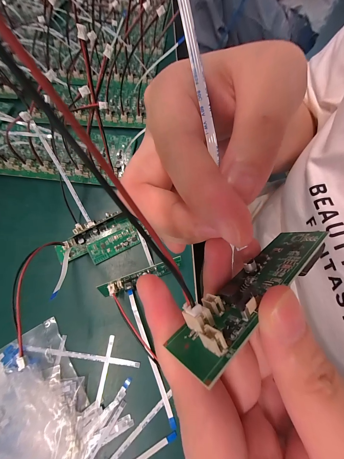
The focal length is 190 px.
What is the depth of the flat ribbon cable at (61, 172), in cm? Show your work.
Endpoints: (31, 120), (90, 223)
True span: about 12.0 cm
Apparent span = sqrt((90 - 31)^2 + (223 - 120)^2) = 119 px
Distance from the camera = focal length * true span / apparent span = 190 * 12.0 / 119 = 19.2 cm
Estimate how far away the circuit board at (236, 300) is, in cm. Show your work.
Endpoints: (321, 231), (197, 378)
True span: about 7.4 cm
Apparent span = sqrt((321 - 197)^2 + (378 - 231)^2) = 192 px
Distance from the camera = focal length * true span / apparent span = 190 * 7.4 / 192 = 7.3 cm
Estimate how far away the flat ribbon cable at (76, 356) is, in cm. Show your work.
Endpoints: (24, 348), (139, 365)
True span: about 10.4 cm
Apparent span = sqrt((139 - 24)^2 + (365 - 348)^2) = 116 px
Distance from the camera = focal length * true span / apparent span = 190 * 10.4 / 116 = 17.0 cm
